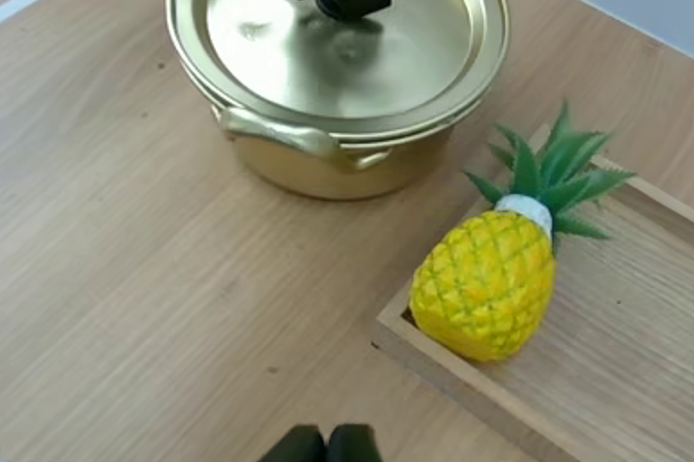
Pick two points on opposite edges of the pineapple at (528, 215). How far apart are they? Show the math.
Actual span ≈ 11.8 cm
Endpoints: (441, 342), (586, 132)
Apparent span = √((586 − 441)² + (342 − 132)²) = 255 px
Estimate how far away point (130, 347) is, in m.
0.326
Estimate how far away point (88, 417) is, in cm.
30.7
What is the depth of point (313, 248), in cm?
36.5
